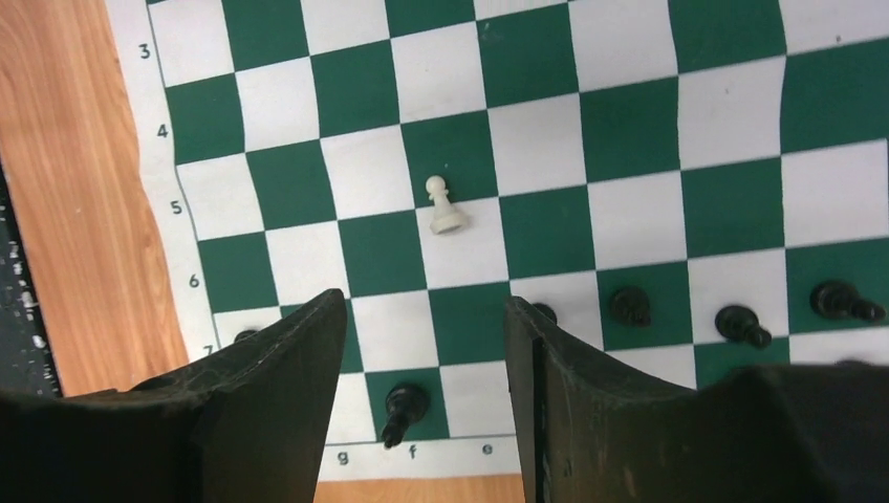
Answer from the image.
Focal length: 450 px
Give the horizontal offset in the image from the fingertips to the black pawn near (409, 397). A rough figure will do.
8 millimetres left
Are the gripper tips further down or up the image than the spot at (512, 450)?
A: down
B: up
B
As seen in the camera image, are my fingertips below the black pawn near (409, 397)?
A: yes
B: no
B
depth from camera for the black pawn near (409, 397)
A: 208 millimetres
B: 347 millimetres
A
